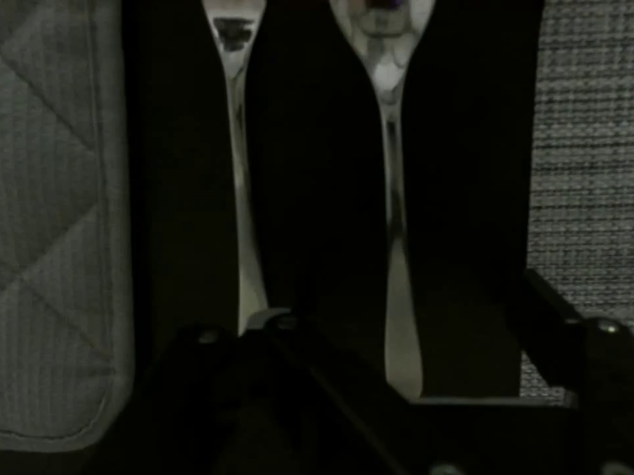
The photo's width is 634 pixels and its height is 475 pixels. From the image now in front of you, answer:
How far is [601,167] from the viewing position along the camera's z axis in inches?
6.16

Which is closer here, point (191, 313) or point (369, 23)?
point (369, 23)

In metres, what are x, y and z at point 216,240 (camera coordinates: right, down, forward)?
(-0.035, 0.001, 0.171)

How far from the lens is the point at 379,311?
0.572 feet

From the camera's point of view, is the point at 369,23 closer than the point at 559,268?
Yes

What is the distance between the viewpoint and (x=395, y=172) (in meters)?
0.159

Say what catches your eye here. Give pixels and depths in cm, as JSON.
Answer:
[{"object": "silver fork", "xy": [238, 132], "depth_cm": 15.8}, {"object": "silver spoon", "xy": [395, 151], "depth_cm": 15.7}]

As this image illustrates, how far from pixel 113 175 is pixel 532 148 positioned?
0.138 meters

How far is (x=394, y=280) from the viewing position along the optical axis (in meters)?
0.169

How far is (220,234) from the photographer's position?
170mm

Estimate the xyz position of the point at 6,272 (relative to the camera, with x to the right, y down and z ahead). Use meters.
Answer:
(-0.110, 0.013, 0.173)

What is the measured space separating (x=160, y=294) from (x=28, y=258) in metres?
0.046

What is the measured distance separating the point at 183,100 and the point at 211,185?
29mm

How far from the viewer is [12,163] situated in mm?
162

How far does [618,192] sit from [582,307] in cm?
4.2

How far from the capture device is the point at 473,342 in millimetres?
176

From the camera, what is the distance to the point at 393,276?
6.66 inches
